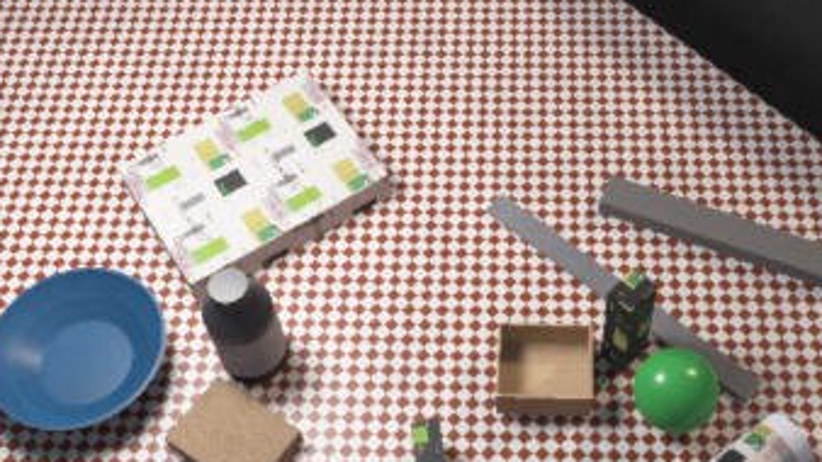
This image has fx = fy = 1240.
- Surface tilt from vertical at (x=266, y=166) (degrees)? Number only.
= 90
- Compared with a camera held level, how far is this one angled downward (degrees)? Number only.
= 58
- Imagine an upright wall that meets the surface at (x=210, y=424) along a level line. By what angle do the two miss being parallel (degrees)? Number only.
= 90
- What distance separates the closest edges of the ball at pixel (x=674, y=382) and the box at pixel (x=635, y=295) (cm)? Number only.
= 1.6
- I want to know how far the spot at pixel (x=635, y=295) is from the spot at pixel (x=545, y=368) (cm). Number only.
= 12.5
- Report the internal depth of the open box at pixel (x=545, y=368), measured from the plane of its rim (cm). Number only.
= 3.1
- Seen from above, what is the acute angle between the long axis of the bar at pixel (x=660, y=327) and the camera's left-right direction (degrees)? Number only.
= 44
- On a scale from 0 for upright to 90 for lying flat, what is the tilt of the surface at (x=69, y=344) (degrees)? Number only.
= 89
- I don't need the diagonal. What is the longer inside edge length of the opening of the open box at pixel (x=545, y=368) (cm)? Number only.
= 7.3
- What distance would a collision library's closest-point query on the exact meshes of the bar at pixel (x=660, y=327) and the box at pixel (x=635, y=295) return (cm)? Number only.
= 1.2
